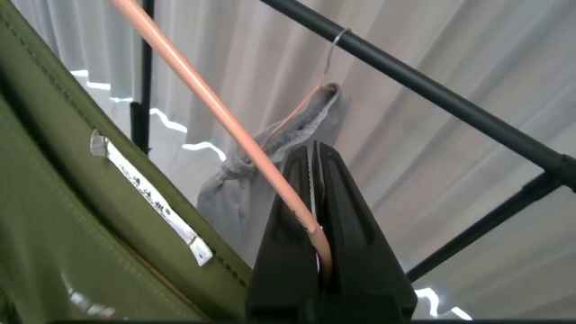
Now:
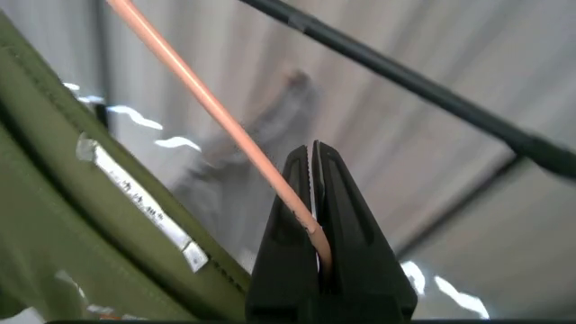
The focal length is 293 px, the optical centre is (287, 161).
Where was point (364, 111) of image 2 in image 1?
[390, 123]
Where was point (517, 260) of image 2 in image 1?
[546, 287]
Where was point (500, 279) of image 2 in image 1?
[527, 306]
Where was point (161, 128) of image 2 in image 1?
[186, 131]
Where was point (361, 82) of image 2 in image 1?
[389, 94]
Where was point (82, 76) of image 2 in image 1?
[120, 76]
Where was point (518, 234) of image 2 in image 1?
[549, 259]
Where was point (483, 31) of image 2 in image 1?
[518, 47]
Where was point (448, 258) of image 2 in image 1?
[471, 280]
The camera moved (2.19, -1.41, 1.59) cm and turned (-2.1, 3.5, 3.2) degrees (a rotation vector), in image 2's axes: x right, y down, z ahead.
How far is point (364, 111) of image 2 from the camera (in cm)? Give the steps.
Same point in image 1: (390, 123)
Lens distortion: small
Corrected for the turn = (390, 123) rotated by (2.1, -3.5, -3.2) degrees = (368, 108)
Parallax in x = 368 - 364 = 4 px, too small to triangulate
Depth: about 109.7 cm
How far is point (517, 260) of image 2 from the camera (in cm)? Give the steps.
Same point in image 1: (546, 287)
Lens distortion: small
Corrected for the turn = (546, 287) rotated by (2.1, -3.5, -3.2) degrees = (518, 255)
Parallax in y = 255 - 260 = -5 px, too small to triangulate
Depth: about 127.4 cm
